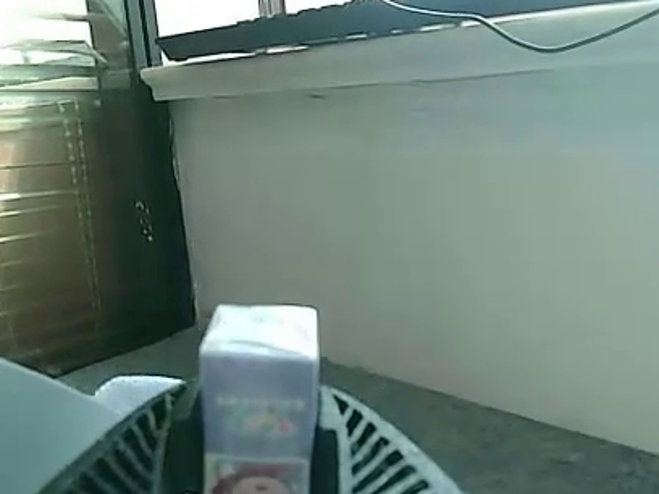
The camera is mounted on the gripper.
**Question:** Depth of the small box at pixel x=259, y=477 from the viewer (cm)?
**Answer:** 11.7

**Question:** Is point x=214, y=212 further away from the camera than point x=603, y=367?
**Answer:** yes

**Question:** Find the distance between point x=509, y=79 and the camera. Measure in cm.
**Answer:** 46.4

**Question:** how far away is point x=582, y=336 from the camera in this shot
Measure in cm.
**Answer:** 47.4

**Question:** what depth is point x=486, y=304 at
Measure in cm.
**Answer:** 51.8

**Question:** does point x=79, y=142 exceed 200 centimetres in distance from the camera
**Answer:** no

